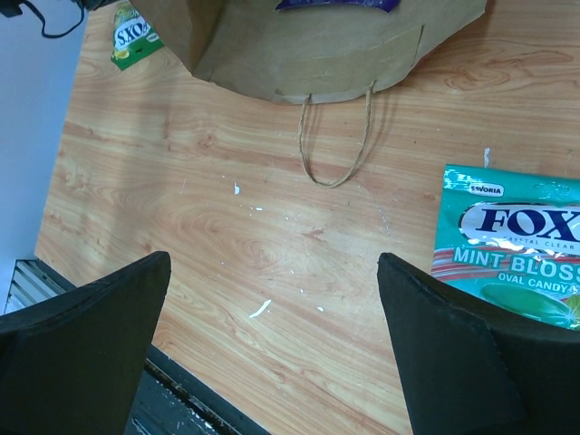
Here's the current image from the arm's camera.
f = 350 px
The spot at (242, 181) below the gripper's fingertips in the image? No.
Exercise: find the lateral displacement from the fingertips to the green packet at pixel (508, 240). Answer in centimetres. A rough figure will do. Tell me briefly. Roughly 16cm right for the green packet at pixel (508, 240).
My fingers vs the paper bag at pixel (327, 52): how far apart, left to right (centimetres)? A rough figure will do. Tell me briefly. 5cm right, roughly.
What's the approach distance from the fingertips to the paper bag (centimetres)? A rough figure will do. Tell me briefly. Roughly 27cm ahead of the tips.
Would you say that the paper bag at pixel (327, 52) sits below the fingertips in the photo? No.
